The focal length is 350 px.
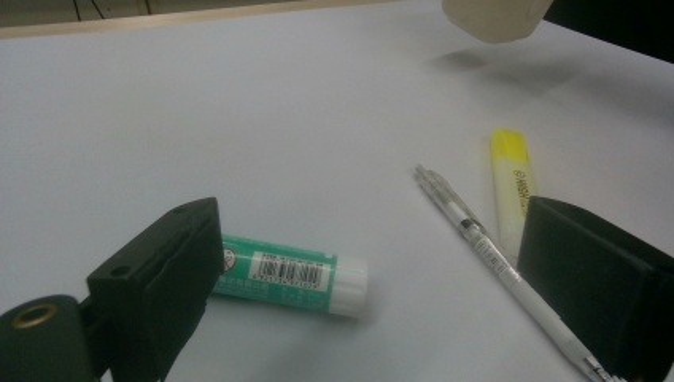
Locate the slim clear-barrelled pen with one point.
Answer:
(491, 252)

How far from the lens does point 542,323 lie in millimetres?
160

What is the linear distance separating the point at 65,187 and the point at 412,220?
200 millimetres

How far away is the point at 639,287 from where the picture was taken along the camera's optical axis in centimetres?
6.0

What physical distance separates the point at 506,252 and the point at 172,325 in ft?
0.559

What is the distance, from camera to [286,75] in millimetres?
318

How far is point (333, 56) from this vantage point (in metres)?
0.361

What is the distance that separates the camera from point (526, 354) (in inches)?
6.02

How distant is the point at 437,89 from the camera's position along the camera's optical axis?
334 millimetres

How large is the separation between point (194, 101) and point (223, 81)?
1.49 inches

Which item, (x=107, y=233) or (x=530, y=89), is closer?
(x=107, y=233)

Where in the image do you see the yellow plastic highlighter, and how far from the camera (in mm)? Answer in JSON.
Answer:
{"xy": [511, 187], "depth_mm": 215}

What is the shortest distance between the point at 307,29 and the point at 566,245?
402 mm

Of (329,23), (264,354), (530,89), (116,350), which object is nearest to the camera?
(116,350)

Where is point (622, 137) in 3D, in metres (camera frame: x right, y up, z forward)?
(0.254, 0.048, 0.305)

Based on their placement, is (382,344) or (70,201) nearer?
(382,344)

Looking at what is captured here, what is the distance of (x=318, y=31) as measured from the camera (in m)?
0.409

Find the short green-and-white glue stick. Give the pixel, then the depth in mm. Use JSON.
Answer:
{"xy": [290, 276], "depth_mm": 141}

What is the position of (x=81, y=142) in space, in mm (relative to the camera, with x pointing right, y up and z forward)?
(-166, 32, 223)

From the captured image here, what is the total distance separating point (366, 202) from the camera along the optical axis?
21.2cm
